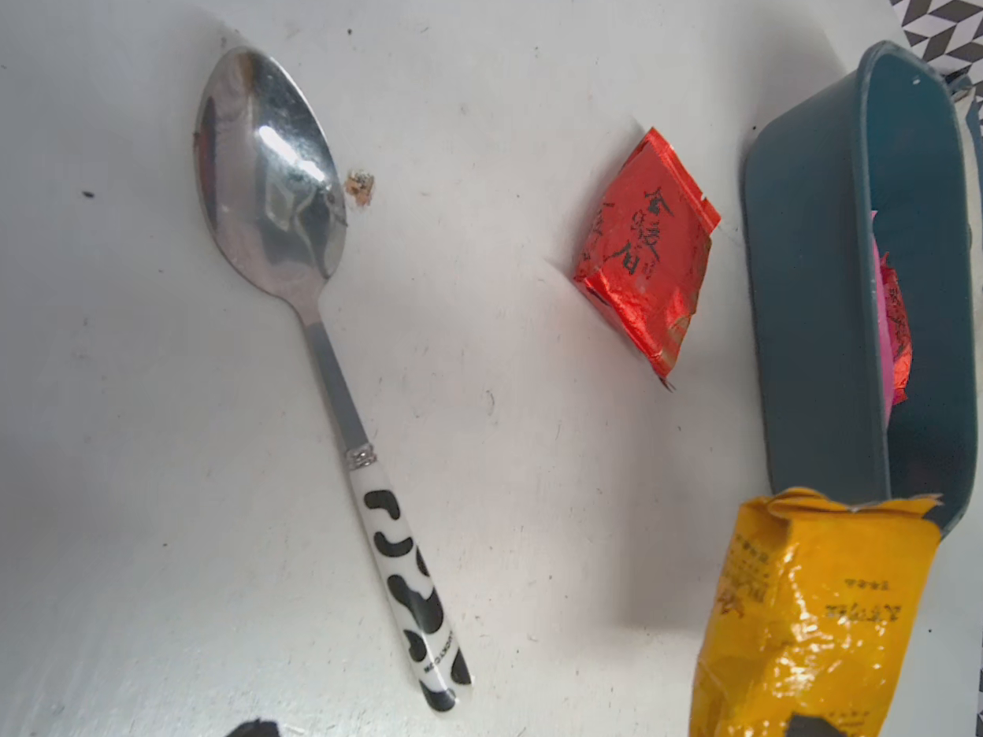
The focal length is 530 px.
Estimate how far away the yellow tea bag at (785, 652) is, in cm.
17.6
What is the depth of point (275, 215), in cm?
13.2
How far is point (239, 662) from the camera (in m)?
0.139
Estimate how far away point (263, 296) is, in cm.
14.4
